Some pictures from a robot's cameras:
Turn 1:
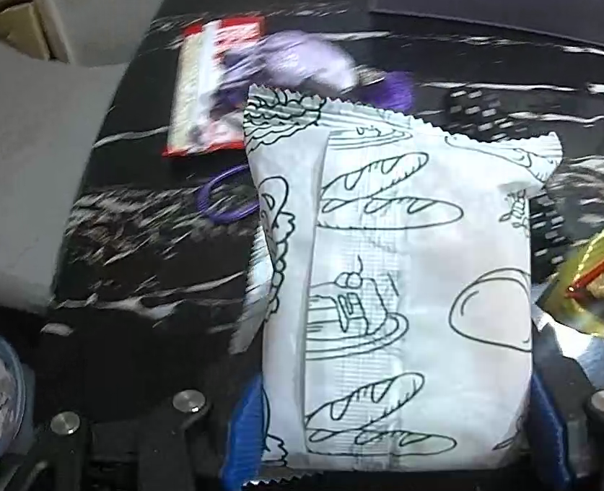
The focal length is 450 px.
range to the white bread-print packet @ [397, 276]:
0.091 m
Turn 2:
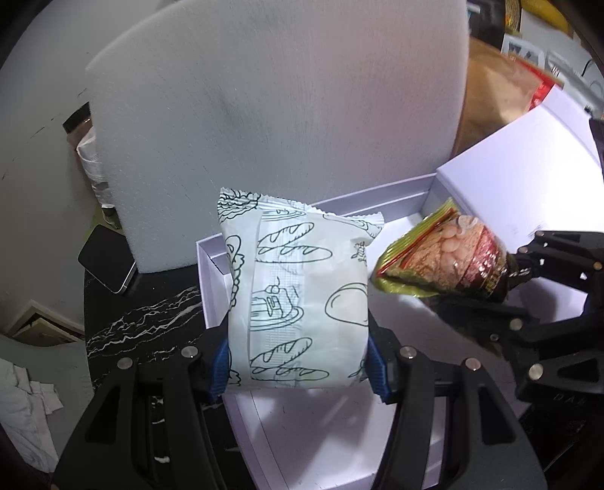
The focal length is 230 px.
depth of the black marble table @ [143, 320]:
0.193 m
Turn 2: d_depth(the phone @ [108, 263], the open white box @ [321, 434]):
0.089 m
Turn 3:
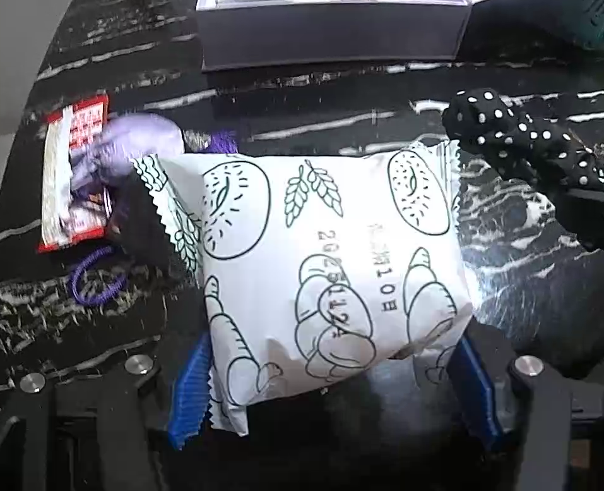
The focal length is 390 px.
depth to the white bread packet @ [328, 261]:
0.085 m
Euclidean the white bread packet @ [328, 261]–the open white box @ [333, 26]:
0.252 m
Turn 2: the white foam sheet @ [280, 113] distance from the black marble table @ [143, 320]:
0.233 m
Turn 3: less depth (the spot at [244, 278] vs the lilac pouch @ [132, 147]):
the spot at [244, 278]
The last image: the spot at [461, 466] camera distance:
0.162 m
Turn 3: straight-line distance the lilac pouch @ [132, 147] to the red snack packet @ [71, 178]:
0.045 m
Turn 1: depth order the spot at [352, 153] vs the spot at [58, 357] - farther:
the spot at [58, 357]
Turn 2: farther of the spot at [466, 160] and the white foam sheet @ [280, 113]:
the spot at [466, 160]
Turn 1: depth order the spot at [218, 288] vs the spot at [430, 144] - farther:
the spot at [218, 288]
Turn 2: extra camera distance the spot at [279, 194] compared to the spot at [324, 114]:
0.036 m
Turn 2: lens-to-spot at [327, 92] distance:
0.139 m
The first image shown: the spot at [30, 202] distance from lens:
0.602 m
